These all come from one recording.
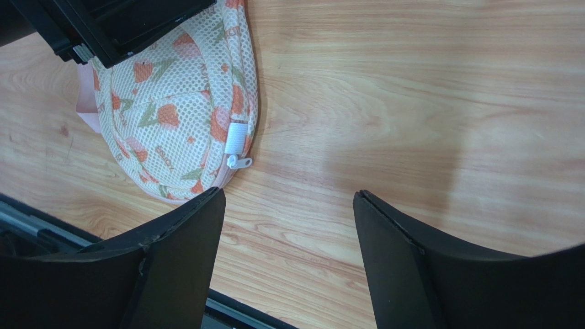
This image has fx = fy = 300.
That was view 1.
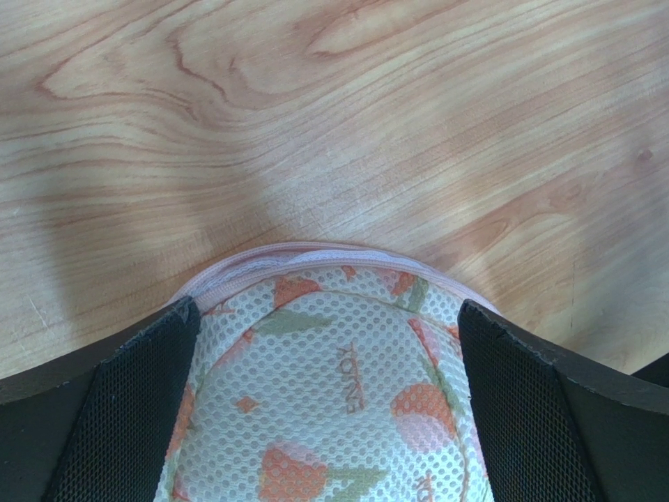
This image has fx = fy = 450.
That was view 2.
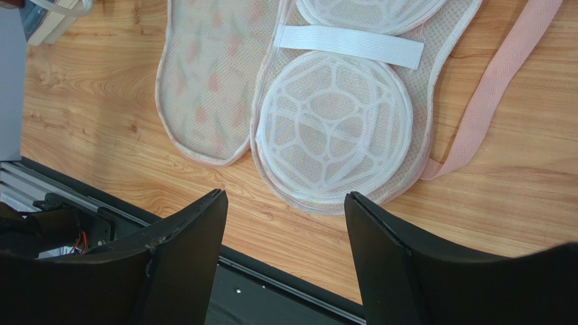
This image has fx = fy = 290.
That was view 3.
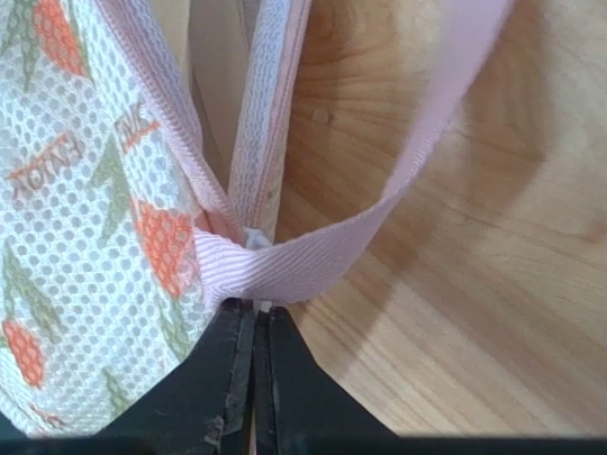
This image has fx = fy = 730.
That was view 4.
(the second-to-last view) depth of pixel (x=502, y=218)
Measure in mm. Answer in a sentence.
Relative to the camera, pixel (x=502, y=218) sits at a depth of 237 mm.
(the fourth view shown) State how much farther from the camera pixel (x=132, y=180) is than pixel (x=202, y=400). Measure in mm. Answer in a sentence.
Along the optical axis, pixel (x=132, y=180) lies beyond pixel (x=202, y=400) by 62 mm.
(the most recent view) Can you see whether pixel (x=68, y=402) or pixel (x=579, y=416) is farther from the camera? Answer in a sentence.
Depth comparison of pixel (x=68, y=402) and pixel (x=579, y=416): the farther is pixel (x=68, y=402).
